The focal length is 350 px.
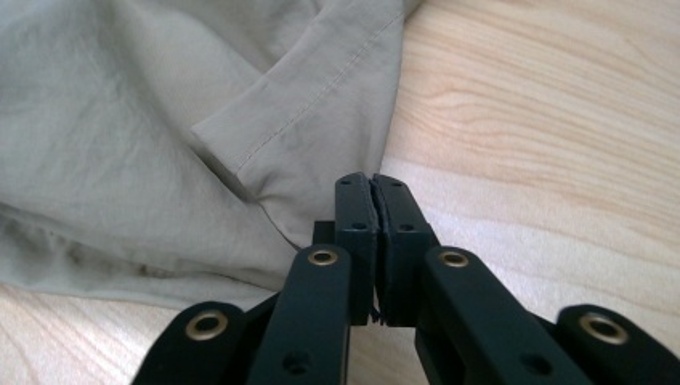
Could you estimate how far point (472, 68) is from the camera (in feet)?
0.503

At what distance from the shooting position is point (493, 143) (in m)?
0.138

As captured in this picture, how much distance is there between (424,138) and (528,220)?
0.049m

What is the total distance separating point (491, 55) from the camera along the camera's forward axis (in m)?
0.156

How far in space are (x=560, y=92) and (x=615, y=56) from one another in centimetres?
3.8

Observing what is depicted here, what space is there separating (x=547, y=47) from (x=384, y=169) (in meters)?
0.104

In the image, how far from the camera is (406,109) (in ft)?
0.464

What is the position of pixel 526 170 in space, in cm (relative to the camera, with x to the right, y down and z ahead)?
(7.2, -0.8, 13.4)

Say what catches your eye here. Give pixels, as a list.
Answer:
- leg hem [244,135]

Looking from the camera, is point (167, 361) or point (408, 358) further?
point (408, 358)

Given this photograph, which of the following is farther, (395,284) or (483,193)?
(483,193)

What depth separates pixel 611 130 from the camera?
0.141 metres

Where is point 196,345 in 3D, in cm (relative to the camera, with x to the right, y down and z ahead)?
(-2.2, 2.3, 5.3)

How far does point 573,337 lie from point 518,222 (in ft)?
0.253

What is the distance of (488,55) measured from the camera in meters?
0.156

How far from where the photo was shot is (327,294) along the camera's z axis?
0.203 ft

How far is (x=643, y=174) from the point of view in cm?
13.4

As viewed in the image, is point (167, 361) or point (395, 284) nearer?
point (167, 361)
